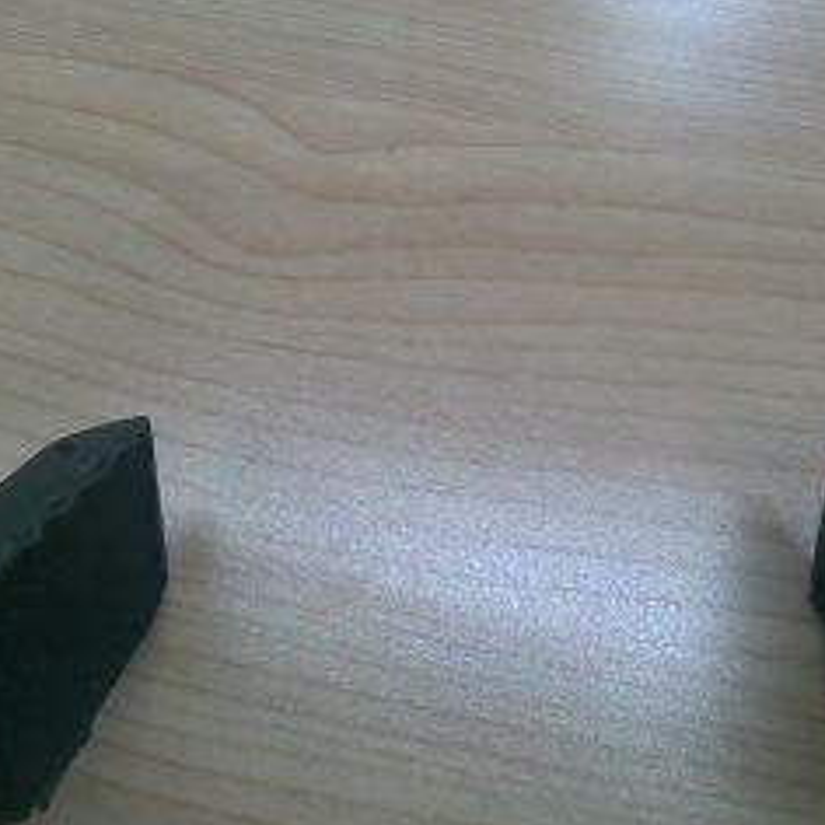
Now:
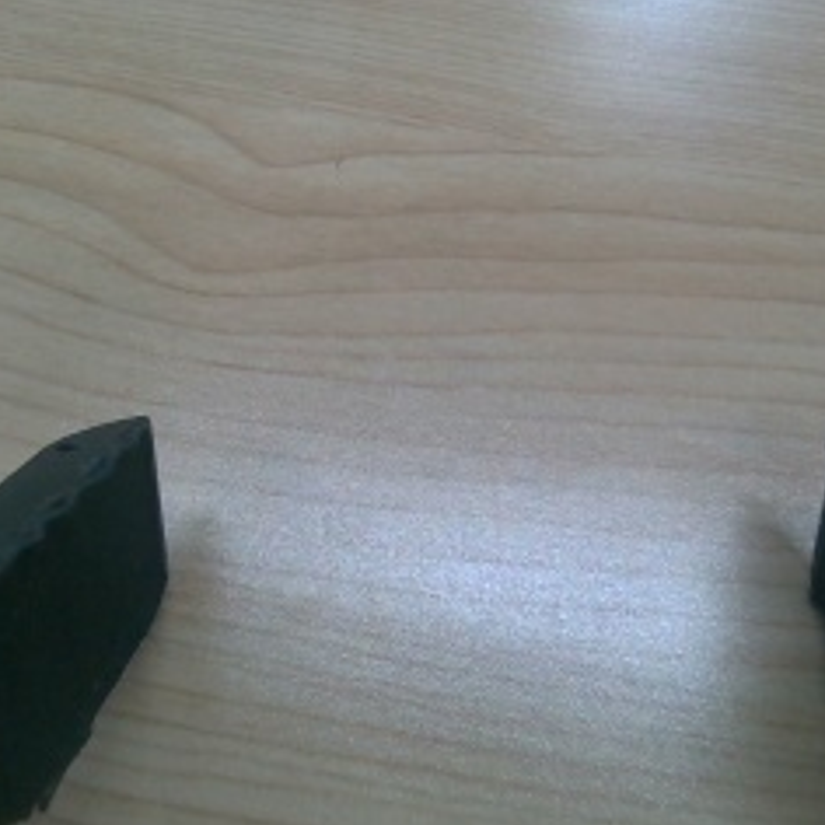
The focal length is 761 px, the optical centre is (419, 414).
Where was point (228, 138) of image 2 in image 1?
[281, 123]
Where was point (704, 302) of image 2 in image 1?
[751, 300]
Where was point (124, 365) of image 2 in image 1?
[175, 342]
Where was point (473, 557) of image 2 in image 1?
[517, 543]
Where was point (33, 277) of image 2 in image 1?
[87, 254]
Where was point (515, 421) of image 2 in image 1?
[561, 410]
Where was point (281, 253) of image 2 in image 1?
[331, 238]
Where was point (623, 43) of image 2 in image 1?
[675, 41]
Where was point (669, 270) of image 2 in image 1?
[717, 268]
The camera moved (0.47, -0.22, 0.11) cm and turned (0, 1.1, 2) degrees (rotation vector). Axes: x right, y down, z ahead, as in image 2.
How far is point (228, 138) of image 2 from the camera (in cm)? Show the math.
Match in image 1: (281, 123)
Lens distortion: small
Corrected for the turn = (281, 123) rotated by (0, -1.1, -2) degrees = (256, 127)
Parallax in x = 256 − 228 = 28 px
Pixels from centre = 256 − 419 = -163 px
Depth = (focal length × move right − pixels from centre × move ahead) / parallax = (761 × 0.47 − (-163) × 0.11) / 28 = (357.67 − (-17.93)) / 28 = 375.6 / 28 = 13.4 cm
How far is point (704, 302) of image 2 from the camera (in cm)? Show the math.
Match in image 1: (751, 300)
Lens distortion: small
Corrected for the turn = (751, 300) rotated by (0, -1.1, -2) degrees = (730, 290)
Parallax in x = 730 − 704 = 26 px
Pixels from centre = 730 − 419 = 311 px
Depth = (focal length × move right − pixels from centre × move ahead) / parallax = (761 × 0.47 − 311 × 0.11) / 26 = (357.67 − 34.21) / 26 = 323.46 / 26 = 12.4 cm
